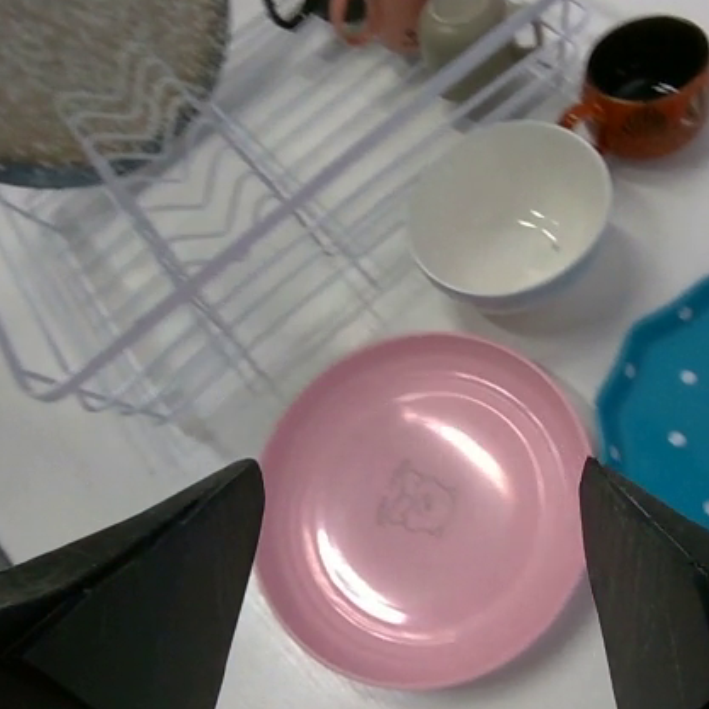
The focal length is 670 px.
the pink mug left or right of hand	left
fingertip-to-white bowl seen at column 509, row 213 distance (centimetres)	31
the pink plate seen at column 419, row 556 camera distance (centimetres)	37
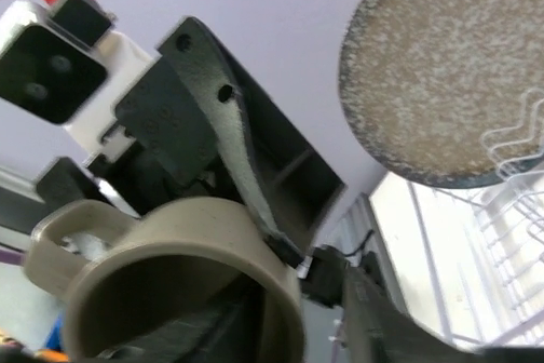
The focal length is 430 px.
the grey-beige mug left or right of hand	left
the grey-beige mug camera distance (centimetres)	11
